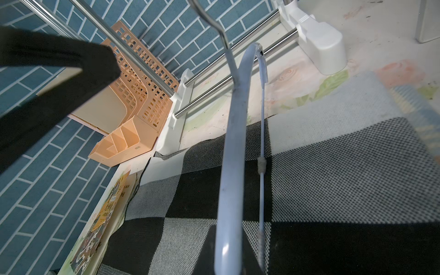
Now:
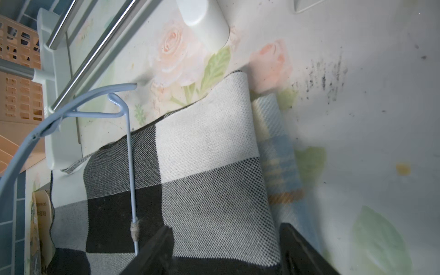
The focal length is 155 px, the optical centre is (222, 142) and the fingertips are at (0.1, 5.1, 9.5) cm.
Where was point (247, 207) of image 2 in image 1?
[400, 160]
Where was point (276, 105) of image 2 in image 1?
[416, 91]
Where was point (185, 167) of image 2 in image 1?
[305, 138]
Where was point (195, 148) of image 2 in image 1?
[319, 122]
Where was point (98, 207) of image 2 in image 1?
[192, 179]
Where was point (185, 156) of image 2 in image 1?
[305, 130]
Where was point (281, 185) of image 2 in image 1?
out of view
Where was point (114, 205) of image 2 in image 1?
[211, 176]
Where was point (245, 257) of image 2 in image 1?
[402, 216]
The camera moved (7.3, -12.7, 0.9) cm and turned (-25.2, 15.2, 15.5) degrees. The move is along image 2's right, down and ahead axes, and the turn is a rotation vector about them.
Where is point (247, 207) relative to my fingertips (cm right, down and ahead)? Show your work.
Match in image 1: (400, 160)
Lens distortion: small
With the camera's turn undone = (400, 160) rotated by (25.2, -15.2, -15.5) degrees = (328, 56)
Shift in y = 56 - 207 = -151 px
Pixels from centre = 56 - 142 = -86 px
Depth = (focal length * move down - pixels from centre * move ahead) / shift = (155 * (-12.7) - (-86) * 0.9) / (-151) = (-1968.5 - (-77.4)) / (-151) = -1891.1 / (-151) = 12.5 cm
Right of the camera: about 2.1 cm
Down from the camera: about 4.9 cm
From the fingertips = (right, down, depth) - fingertips = (2.1, 4.9, 12.5) - (0.1, 5.1, 9.5) = (2.0, -0.2, 3.0) cm
If I closed now, would that point be between the fingertips? no
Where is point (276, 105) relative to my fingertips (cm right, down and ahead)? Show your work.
Match in image 1: (416, 91)
Lens distortion: small
With the camera's turn undone = (416, 91) rotated by (25.2, -15.2, -15.5) degrees = (349, -28)
Shift in y = -28 - 105 = -133 px
Pixels from centre = -28 - 142 = -170 px
Depth = (focal length * move down - pixels from centre * move ahead) / shift = (155 * (-12.7) - (-170) * 0.9) / (-133) = (-1968.5 - (-153)) / (-133) = -1815.5 / (-133) = 13.7 cm
Right of the camera: about 4.8 cm
Down from the camera: about -3.1 cm
From the fingertips = (right, down, depth) - fingertips = (4.8, -3.1, 13.7) - (0.1, 5.1, 9.5) = (4.7, -8.2, 4.2) cm
If I closed now, would that point be between the fingertips? no
